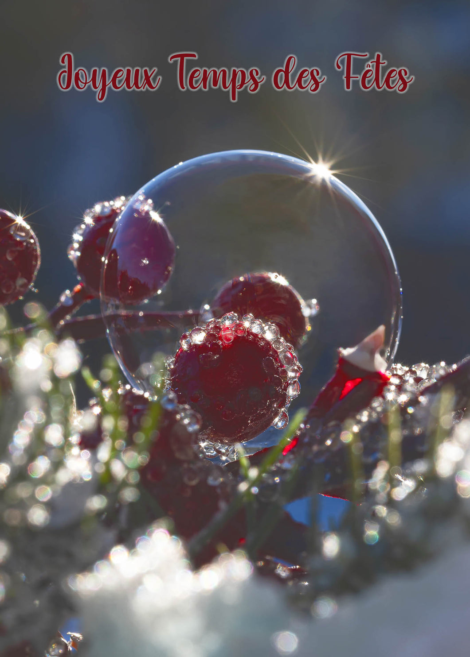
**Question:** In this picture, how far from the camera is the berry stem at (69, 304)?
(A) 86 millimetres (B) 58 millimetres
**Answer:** A

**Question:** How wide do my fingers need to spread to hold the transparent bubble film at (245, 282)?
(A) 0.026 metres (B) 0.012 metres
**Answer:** A

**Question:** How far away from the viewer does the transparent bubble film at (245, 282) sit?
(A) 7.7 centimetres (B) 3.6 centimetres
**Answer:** A

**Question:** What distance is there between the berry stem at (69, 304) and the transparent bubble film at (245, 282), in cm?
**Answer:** 1.9 centimetres

